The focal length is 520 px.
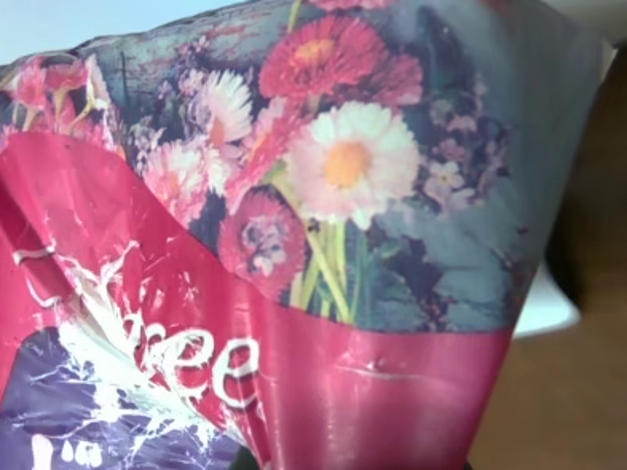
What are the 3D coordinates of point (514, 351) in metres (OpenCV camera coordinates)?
(0.116, 0.067, 0.290)

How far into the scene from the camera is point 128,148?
0.298 ft

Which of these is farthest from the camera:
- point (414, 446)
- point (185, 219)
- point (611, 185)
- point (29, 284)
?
point (611, 185)

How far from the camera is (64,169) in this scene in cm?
10.2

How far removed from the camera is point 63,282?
0.10m

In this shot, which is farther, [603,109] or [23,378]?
[603,109]

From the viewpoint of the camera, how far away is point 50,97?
0.11m

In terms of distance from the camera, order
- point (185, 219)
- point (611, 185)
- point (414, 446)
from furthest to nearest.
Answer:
point (611, 185)
point (185, 219)
point (414, 446)

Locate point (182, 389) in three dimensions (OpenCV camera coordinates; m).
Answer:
(-0.021, 0.025, 0.084)

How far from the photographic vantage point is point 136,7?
33.1 centimetres

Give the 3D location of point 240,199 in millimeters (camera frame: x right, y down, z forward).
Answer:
(-10, -5, 72)

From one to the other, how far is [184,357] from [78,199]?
0.129ft

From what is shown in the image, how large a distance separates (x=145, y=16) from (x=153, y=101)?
0.29 m

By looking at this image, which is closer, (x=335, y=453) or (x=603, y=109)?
(x=335, y=453)

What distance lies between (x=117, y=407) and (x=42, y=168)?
0.05 meters

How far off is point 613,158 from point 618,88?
4.7 cm

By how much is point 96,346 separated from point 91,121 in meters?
0.04

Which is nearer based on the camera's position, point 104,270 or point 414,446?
point 414,446

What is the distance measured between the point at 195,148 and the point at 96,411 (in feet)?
0.19

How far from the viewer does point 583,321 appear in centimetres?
27.0

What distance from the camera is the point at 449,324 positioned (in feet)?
0.19

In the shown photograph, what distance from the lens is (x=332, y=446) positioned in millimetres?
60

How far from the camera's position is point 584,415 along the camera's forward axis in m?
0.25
